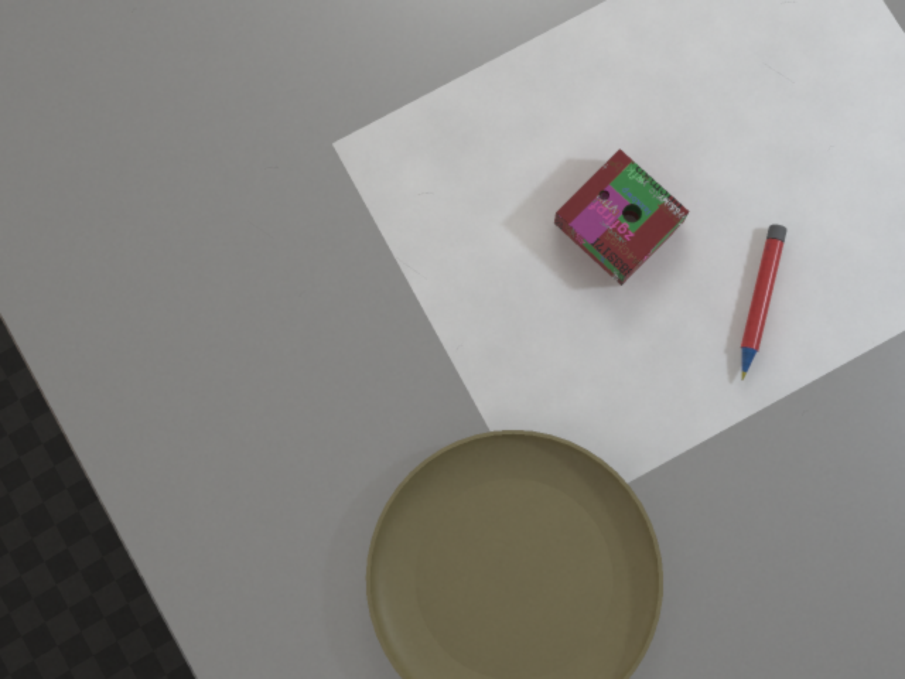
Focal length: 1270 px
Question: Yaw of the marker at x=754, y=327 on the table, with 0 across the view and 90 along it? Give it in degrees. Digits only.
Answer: 75

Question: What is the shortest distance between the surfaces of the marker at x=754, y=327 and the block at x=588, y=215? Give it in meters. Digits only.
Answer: 0.06

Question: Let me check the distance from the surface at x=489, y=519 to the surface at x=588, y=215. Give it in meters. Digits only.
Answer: 0.23

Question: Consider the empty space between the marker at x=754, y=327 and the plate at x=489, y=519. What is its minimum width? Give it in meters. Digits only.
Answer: 0.11

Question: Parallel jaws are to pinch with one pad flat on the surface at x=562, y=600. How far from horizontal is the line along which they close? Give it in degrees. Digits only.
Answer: 90

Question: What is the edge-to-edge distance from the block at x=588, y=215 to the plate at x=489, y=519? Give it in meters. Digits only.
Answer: 0.12

